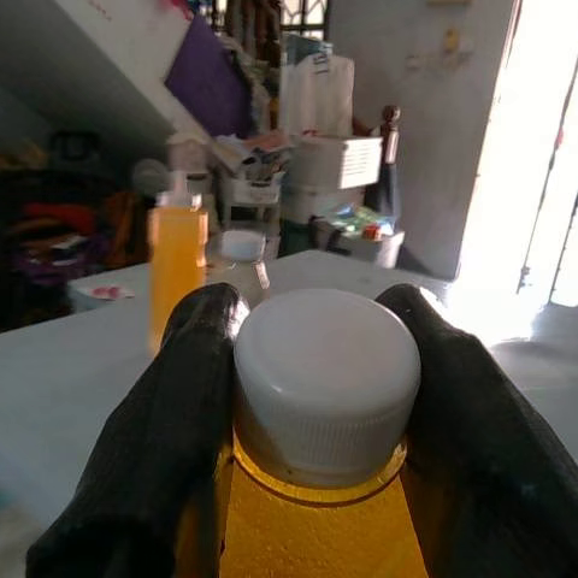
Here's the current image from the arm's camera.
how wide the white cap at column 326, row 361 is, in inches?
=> Approx. 1.0 inches
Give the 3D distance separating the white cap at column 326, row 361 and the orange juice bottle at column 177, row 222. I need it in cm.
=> Approx. 38.5 centimeters
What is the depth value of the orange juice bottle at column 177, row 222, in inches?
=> Approx. 17.2 inches
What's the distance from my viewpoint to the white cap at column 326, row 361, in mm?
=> Approx. 69 millimeters
